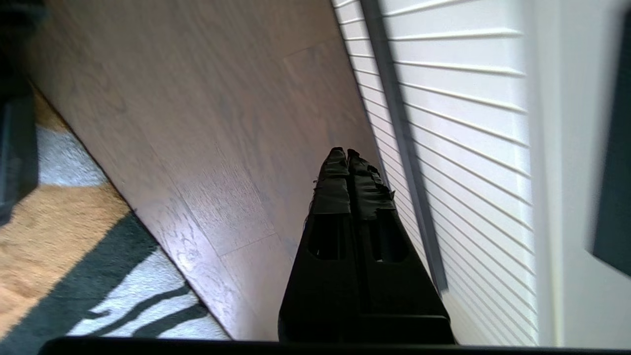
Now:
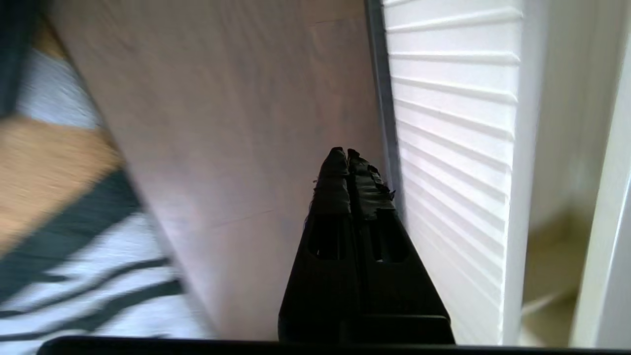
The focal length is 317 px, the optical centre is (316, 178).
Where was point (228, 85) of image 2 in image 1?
[214, 127]
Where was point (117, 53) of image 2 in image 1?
[110, 117]
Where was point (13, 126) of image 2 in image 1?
[38, 195]
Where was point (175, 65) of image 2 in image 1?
[163, 118]
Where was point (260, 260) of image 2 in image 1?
[272, 279]
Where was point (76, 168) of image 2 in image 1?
[93, 220]
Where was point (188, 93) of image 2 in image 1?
[179, 141]
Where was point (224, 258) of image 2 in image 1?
[238, 281]
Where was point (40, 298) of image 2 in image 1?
[84, 333]
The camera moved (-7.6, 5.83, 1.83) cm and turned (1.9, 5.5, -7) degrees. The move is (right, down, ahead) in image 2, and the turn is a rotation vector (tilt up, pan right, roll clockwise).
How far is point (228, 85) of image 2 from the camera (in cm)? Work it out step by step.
Match in image 1: (214, 127)
Lens distortion: small
Corrected for the turn = (214, 127) rotated by (-1.9, -5.5, 7) degrees = (187, 122)
Shift in x = 187 − 228 = -41 px
Pixels from centre = 187 − 316 = -129 px
Depth = (focal length × move right − pixels from centre × move ahead) ÷ shift = (317 × (-7.6) − (-129) × 1.83) ÷ (-41) = (-2409.2 − (-236.07)) ÷ (-41) = -2173.13 ÷ (-41) = 53.0 cm
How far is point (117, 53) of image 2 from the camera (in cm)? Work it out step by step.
Match in image 1: (110, 117)
Lens distortion: small
Corrected for the turn = (110, 117) rotated by (-1.9, -5.5, 7) degrees = (75, 96)
Shift in y = 96 − 53 = 43 px
Pixels from centre = 96 − 178 = -82 px
Depth = (focal length × move down − pixels from centre × move ahead) ÷ shift = (317 × 5.83 − (-82) × 1.83) ÷ 43 = (1848.11 − (-150.06)) ÷ 43 = 1998.17 ÷ 43 = 46.5 cm
